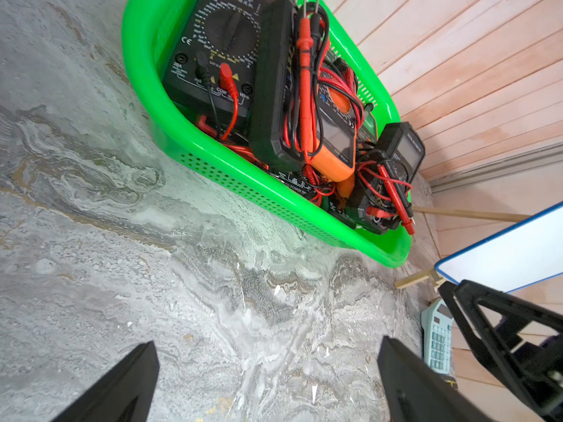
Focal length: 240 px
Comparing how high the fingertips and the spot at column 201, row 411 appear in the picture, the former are higher.
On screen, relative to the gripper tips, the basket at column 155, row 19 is higher.
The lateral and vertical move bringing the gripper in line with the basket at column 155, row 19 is 7.2 cm to the left and 12.5 cm up.
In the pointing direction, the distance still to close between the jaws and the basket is 12.6 cm.
